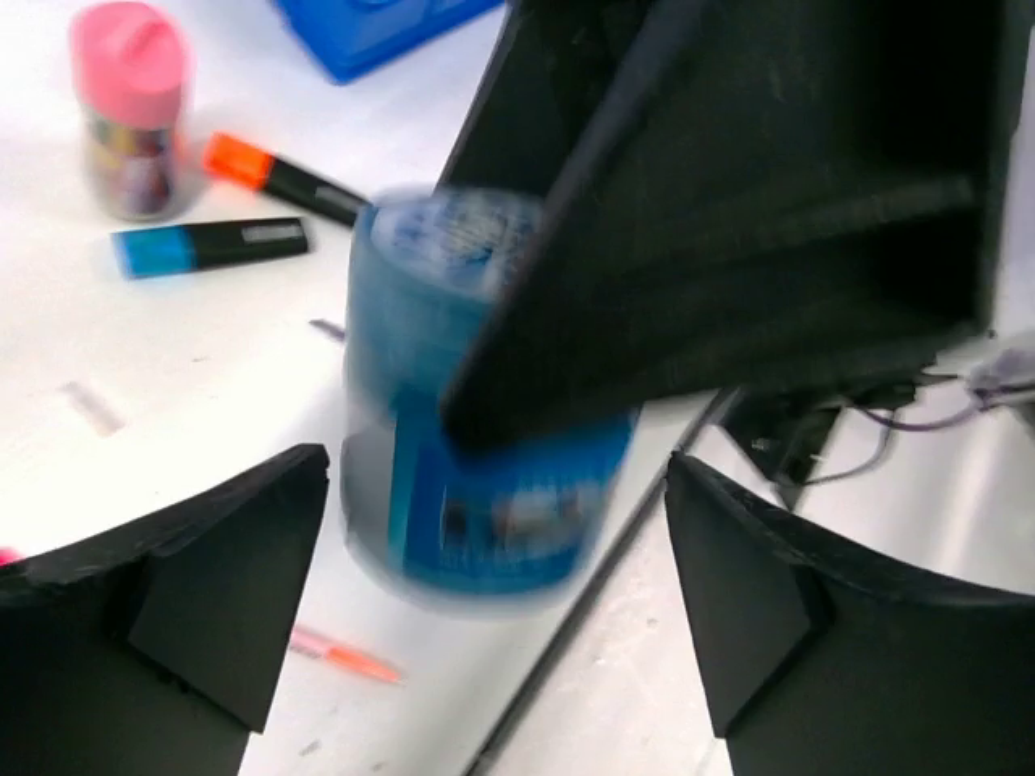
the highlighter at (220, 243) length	10 centimetres
